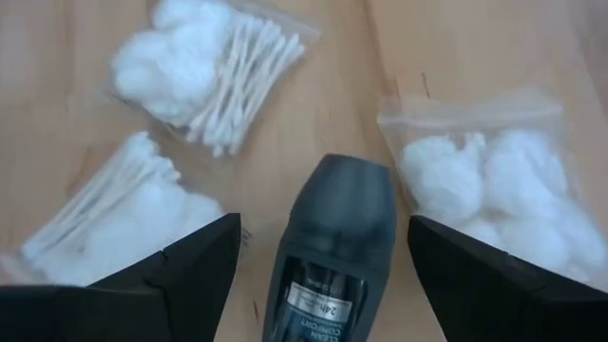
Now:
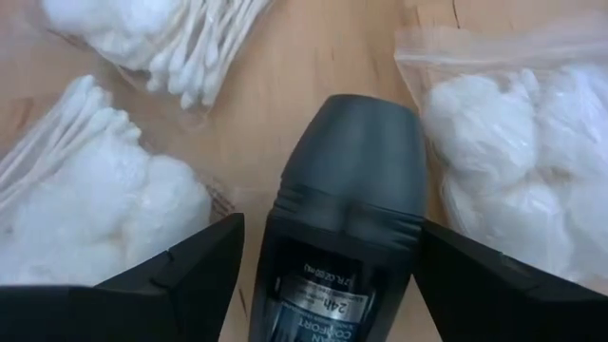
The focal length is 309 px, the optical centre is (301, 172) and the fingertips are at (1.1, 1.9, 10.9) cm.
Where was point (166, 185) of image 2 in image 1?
[201, 217]
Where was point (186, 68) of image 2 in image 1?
[218, 126]
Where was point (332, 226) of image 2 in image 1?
[327, 249]
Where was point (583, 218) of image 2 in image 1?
[517, 247]
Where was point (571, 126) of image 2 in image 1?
[507, 177]
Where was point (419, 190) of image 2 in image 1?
[390, 225]
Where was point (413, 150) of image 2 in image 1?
[386, 196]
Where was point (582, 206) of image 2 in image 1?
[515, 238]
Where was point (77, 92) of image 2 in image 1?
[135, 145]
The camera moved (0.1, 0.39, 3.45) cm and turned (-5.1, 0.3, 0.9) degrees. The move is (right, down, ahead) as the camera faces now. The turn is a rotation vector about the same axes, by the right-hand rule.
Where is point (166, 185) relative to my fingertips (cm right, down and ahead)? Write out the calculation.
Match in image 1: (201, 217)
Lens distortion: small
With the camera's turn undone = (201, 217) rotated by (5.1, -0.3, -0.9) degrees = (201, 191)
Shift in x = 201 - 166 = 35 px
Pixels from centre = 201 - 301 = -100 px
Depth = (focal length × move right - pixels from centre × move ahead) / shift = (309 × 0.1 - (-100) × 3.45) / 35 = (30.9 - (-345)) / 35 = 375.9 / 35 = 10.7 cm
Right of the camera = (x - centre x) × depth / focal length = (166 - 301) × 10.7 / 309 = -4.7 cm
Down from the camera = (y - centre y) × depth / focal length = (185 - 172) × 10.7 / 309 = 0.5 cm
Offset = (right, down, depth) - fingertips = (-4.7, 0.5, 10.7) - (1.1, 1.9, 10.9) = (-5.8, -1.4, -0.2) cm
Between the fingers? no
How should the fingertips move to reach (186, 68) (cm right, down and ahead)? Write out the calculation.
Match in image 1: (218, 126)
Lens distortion: small
With the camera's turn undone = (218, 126) rotated by (5.1, -0.3, -0.9) degrees = (214, 99)
Shift in y = 99 - 68 = 31 px
Pixels from centre = 99 - 172 = -73 px
Depth = (focal length × move down - pixels from centre × move ahead) / shift = (309 × 0.39 - (-73) × 3.45) / 31 = (120.51 - (-251.85)) / 31 = 372.36 / 31 = 12.0 cm
Right of the camera = (x - centre x) × depth / focal length = (186 - 301) × 12.0 / 309 = -4.5 cm
Down from the camera = (y - centre y) × depth / focal length = (68 - 172) × 12.0 / 309 = -4.0 cm
Offset = (right, down, depth) - fingertips = (-4.5, -4.0, 12.0) - (1.1, 1.9, 10.9) = (-5.6, -5.9, 1.1) cm
Between the fingers? no
